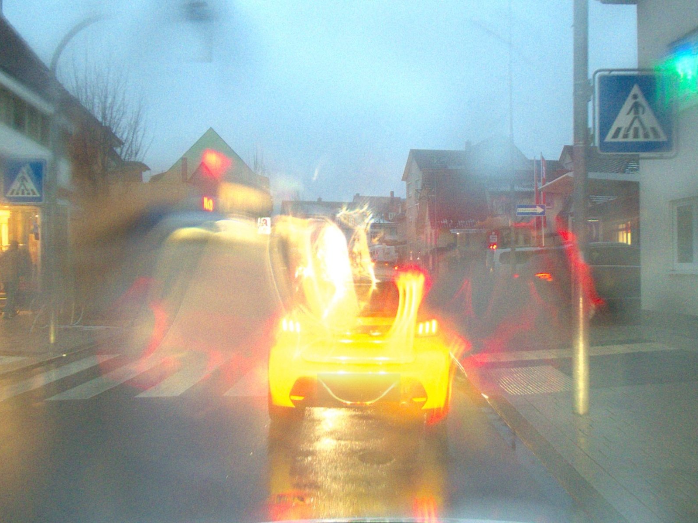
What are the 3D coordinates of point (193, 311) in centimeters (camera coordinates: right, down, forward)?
(-519, 161, 2375)

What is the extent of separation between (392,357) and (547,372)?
3.85 m

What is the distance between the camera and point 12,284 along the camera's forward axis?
17473mm

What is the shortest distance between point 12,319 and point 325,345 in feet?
45.8

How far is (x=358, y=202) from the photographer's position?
19.9ft

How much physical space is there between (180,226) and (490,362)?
89.8 ft

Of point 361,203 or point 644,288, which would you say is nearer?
point 361,203

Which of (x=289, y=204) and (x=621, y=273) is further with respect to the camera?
(x=289, y=204)

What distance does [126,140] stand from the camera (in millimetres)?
17155

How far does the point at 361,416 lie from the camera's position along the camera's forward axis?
233 inches

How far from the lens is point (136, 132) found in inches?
692

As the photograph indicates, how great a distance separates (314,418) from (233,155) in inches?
2602

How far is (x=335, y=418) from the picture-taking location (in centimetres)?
592

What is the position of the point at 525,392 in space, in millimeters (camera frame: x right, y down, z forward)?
(2024, 1429, 8016)

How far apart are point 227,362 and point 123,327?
6443mm

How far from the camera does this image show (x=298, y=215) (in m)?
56.6

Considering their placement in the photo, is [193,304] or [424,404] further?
[193,304]

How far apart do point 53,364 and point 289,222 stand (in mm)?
45861

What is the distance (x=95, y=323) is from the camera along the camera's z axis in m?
16.3

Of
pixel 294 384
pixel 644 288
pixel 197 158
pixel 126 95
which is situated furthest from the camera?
pixel 197 158

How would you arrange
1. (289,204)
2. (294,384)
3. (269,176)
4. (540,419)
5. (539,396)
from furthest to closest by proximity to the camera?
(289,204) > (269,176) > (539,396) > (540,419) > (294,384)

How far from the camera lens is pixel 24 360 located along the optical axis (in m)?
11.2

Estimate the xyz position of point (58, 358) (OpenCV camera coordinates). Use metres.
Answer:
(-4.68, 1.50, 11.50)
